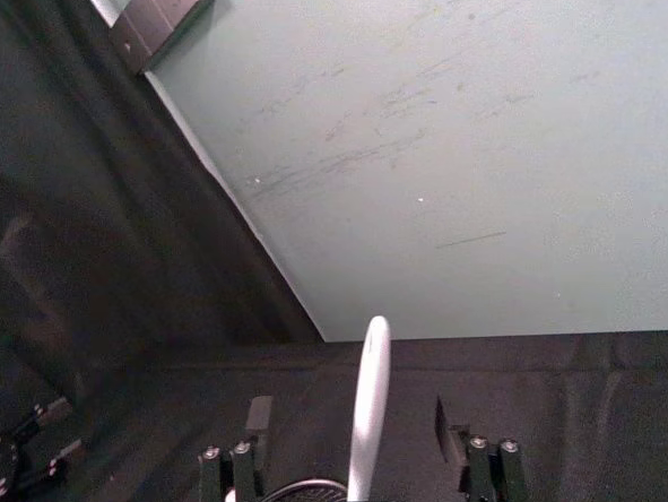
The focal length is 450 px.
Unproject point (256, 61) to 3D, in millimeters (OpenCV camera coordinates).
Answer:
(-132, -320, 742)

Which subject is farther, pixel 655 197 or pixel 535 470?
pixel 655 197

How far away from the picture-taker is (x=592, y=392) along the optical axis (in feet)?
1.010

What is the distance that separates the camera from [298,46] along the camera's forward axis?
2.253 ft

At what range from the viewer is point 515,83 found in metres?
0.562

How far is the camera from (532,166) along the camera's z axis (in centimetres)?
61.0

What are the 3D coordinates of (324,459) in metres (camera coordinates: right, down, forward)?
(-0.008, 0.183, 0.392)

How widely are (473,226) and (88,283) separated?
73.2 cm

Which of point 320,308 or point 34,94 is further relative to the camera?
point 320,308

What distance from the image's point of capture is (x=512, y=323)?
77.5 centimetres

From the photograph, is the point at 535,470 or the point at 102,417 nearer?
the point at 535,470

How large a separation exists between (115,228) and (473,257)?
2.258 ft

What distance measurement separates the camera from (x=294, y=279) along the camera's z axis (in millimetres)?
1025

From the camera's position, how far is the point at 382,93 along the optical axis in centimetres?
66.0

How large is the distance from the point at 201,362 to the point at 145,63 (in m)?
0.574

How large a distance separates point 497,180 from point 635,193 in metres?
0.168

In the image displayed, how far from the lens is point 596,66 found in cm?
51.0
